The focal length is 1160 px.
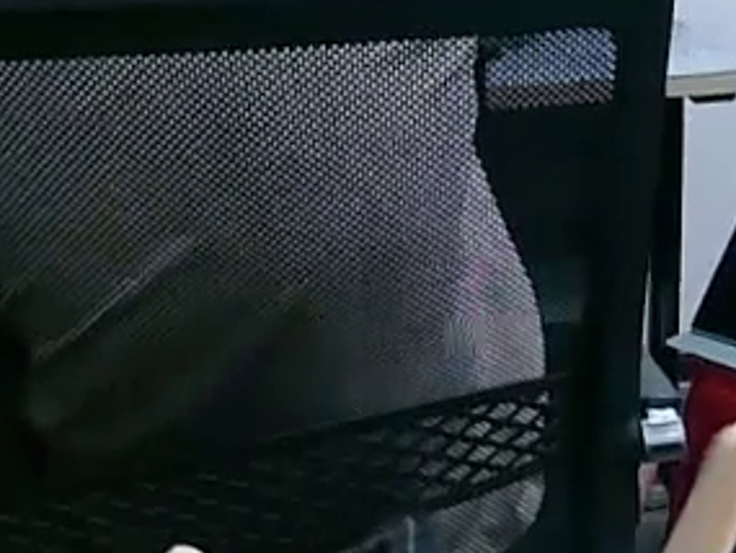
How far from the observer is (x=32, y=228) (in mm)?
687

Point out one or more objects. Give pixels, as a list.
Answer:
- black mesh chair [254,264]

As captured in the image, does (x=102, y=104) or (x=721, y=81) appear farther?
(x=721, y=81)

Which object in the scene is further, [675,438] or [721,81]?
[721,81]

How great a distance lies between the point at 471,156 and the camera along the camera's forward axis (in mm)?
682

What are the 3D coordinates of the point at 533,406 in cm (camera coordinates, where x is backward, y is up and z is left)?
(-71.9, -8.1, -10.3)

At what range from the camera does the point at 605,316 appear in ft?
2.218

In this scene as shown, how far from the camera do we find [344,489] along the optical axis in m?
0.718

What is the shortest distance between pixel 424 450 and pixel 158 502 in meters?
0.165

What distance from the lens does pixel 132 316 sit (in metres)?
0.708

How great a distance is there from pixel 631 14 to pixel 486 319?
20.4cm

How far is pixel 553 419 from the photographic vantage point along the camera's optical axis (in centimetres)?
72.2

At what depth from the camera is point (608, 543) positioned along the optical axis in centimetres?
72.6

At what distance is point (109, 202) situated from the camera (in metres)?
0.674

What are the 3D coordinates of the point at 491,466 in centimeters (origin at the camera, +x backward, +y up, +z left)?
(-72.3, -11.9, -7.7)

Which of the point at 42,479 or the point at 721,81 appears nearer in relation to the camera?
the point at 42,479

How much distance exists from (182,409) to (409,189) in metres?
0.200

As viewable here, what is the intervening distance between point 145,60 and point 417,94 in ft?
0.469
